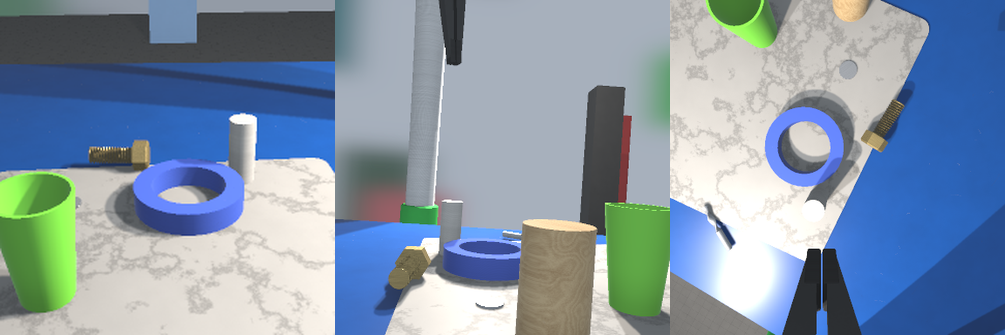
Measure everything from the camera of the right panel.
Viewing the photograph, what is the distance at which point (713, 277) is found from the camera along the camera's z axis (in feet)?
1.362

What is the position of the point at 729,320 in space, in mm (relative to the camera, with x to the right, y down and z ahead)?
(-542, 768, 1226)

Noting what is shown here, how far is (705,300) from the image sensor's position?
121.3cm

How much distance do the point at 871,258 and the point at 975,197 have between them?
18.0 centimetres

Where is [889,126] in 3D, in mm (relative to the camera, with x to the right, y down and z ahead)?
(70, -57, 353)

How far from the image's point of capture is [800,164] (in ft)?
1.258

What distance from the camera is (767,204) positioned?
0.393 meters

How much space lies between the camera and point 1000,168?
38.3 centimetres

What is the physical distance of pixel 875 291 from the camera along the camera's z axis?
41.3cm

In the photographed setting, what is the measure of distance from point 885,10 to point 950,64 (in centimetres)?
11.7

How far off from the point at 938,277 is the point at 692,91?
1.569 ft

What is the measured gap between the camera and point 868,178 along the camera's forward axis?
38.8 centimetres

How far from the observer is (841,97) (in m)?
0.369

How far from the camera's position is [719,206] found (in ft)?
1.296

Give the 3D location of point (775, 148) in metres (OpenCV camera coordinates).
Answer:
(-0.090, -0.027, 0.357)
